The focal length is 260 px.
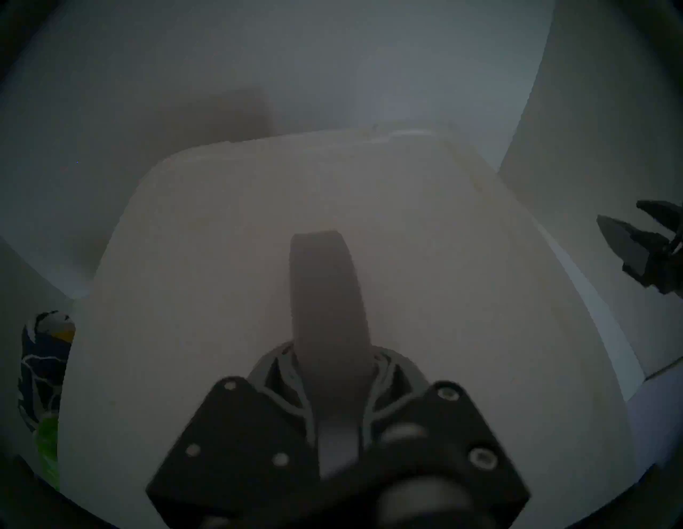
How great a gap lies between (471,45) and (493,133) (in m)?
0.198

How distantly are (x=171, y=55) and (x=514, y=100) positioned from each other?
1.780 feet

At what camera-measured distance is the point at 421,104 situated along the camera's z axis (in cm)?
37.8

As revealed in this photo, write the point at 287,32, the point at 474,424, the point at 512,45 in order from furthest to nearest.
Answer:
the point at 512,45, the point at 287,32, the point at 474,424

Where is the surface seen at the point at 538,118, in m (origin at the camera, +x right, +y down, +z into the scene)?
(0.373, -0.271, 0.417)

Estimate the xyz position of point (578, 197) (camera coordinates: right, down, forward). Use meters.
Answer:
(0.429, -0.118, 0.397)

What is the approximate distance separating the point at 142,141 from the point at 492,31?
0.508m

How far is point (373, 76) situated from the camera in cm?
32.2

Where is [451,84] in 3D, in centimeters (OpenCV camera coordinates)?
(17.2, -27.6, 36.3)

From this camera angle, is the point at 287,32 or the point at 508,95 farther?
the point at 508,95

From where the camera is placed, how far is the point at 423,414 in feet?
0.225

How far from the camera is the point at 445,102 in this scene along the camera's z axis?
15.19 inches

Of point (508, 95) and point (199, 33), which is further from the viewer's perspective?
point (508, 95)

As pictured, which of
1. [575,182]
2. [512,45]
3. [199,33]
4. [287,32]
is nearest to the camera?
[199,33]

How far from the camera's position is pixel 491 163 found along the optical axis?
0.536m

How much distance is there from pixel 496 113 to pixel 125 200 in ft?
2.084

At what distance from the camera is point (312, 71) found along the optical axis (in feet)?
0.967

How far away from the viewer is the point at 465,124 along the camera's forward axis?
43.3cm

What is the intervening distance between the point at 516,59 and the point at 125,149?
59.8 centimetres

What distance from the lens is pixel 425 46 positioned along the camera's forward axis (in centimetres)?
30.5

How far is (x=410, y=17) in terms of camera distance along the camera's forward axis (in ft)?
0.883

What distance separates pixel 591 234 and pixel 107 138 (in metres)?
0.754

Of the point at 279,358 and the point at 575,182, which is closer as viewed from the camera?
the point at 279,358
